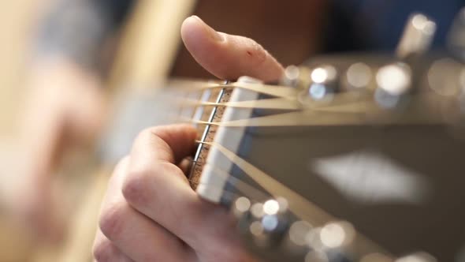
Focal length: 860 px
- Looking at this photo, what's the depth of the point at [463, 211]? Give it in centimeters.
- Estimated at 26.2 centimeters.
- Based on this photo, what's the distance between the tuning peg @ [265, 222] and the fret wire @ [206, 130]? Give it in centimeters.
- Roughly 6.5 centimeters.
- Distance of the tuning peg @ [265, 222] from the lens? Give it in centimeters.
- Somewhere near 30.1 centimeters.
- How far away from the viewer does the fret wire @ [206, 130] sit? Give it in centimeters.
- Around 35.3 centimeters.
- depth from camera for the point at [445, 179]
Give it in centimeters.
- I'd say 26.7 centimeters.
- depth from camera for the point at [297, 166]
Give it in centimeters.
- The point at [297, 166] sits about 30.9 centimeters away.
